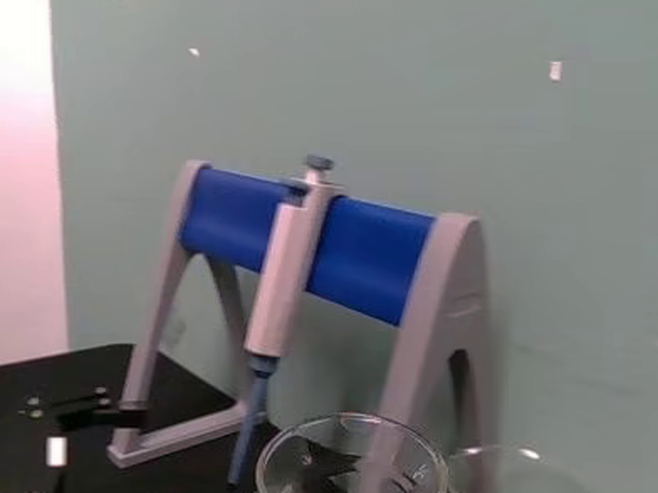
Operator: I'd like the distance from the camera to pixel (318, 378). I need it in cm. Just the number.
Robot: 62.3
Operator: I'd like the distance from the camera to pixel (365, 93). I need it in cm. Just the number.
Robot: 54.6
Operator: I'd like the distance from the camera to pixel (323, 436). I need it in cm. Just the number.
Robot: 15.9
Operator: I'd like the distance from the camera to pixel (214, 448). I need it in cm. Just the number.
Robot: 62.1
Operator: I'd like the distance from the camera to pixel (586, 259). I need it in cm. Just the number.
Robot: 41.6
Operator: I'd like the distance from the camera to pixel (400, 39). I need it in cm. Just the number.
Robot: 51.3
Operator: How far away does pixel (344, 260) sit from the point where this was shot (cm)? Just the number.
Robot: 43.2
